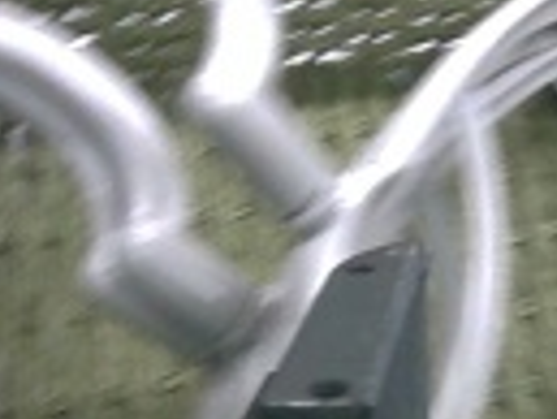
* **proximity winner the surface at <174, 66> vs the surface at <360, 365>:** surface at <360, 365>
* **closest to lens, the surface at <347, 97> or the surface at <166, 205>:** surface at <166, 205>
* **the surface at <360, 365> to the surface at <399, 28> dist (metres):** 0.258
* **the surface at <308, 45> depth value (metres):** 0.323
* **the surface at <92, 53> distance to camera (metres):** 0.313
* **the surface at <399, 28> depth value (metres):** 0.324
